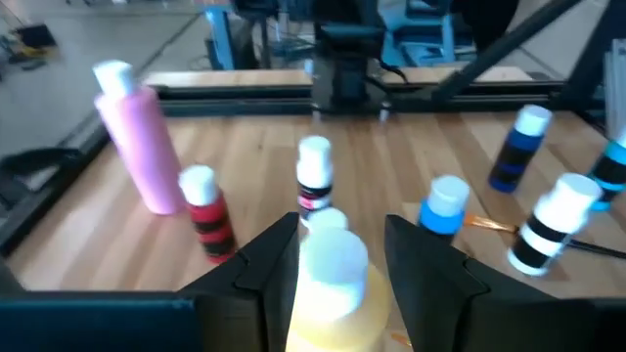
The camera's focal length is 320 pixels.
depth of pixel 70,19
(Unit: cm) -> 433.8
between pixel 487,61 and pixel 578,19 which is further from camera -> pixel 578,19
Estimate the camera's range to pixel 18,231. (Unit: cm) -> 33.0
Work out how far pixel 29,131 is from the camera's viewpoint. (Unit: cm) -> 222.4
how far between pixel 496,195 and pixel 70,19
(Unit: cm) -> 580.1
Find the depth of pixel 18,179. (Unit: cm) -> 38.0
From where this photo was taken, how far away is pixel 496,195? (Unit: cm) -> 37.1
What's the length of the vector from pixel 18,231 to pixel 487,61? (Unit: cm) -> 62.8
